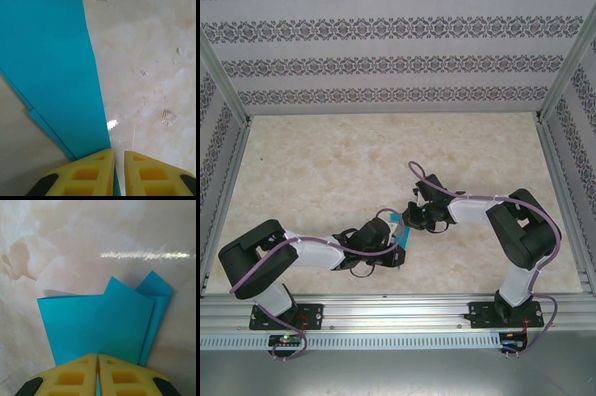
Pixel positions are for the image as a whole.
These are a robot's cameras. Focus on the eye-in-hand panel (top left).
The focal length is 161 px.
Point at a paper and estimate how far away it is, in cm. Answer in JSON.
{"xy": [43, 61], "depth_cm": 7.3}
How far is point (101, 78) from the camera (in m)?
0.092
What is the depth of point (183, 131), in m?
0.140
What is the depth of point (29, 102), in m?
0.071
